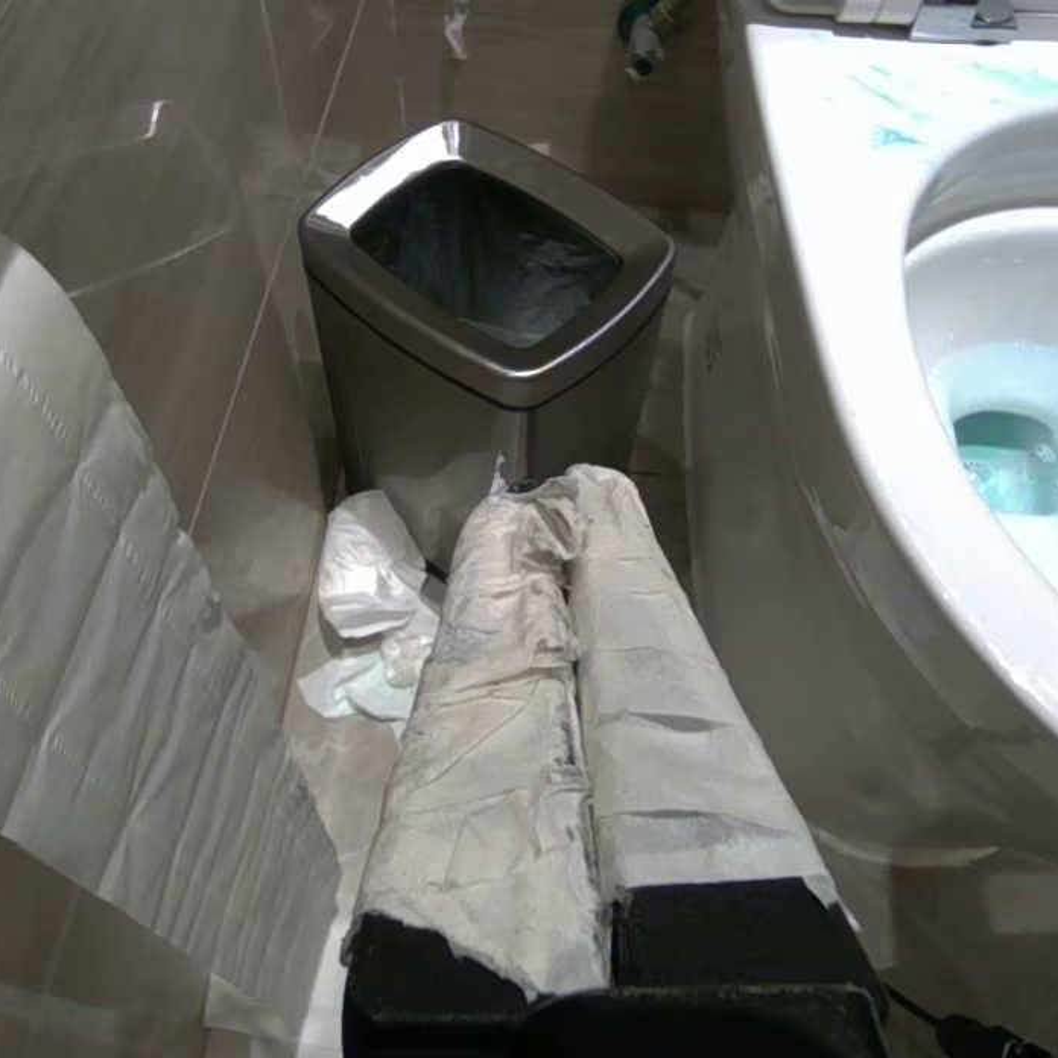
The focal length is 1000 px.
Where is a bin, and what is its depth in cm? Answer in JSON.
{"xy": [485, 268], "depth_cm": 71.4}
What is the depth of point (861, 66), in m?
0.532
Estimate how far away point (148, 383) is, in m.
0.473
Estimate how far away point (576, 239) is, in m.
0.656
